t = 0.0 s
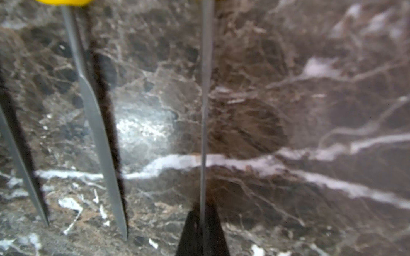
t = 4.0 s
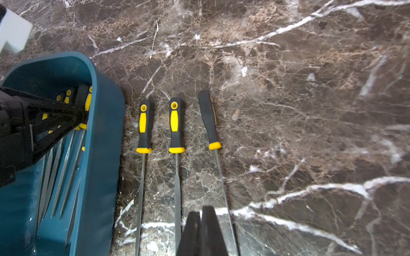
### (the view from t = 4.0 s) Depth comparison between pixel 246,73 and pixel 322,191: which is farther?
Pixel 246,73.

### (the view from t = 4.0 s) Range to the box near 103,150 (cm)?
Around 19.6 centimetres.

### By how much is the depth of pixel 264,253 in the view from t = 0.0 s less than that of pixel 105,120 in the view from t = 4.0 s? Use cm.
8.7 centimetres.

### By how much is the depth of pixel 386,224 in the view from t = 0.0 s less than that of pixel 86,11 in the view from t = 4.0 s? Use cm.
20.5 centimetres.

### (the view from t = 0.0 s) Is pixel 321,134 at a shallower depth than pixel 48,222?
Yes.

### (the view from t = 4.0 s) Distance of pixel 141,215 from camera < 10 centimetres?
No.

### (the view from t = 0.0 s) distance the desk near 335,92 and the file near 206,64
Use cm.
Around 4.6 centimetres.

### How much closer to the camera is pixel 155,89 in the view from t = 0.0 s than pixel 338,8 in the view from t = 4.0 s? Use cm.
12.8 centimetres.

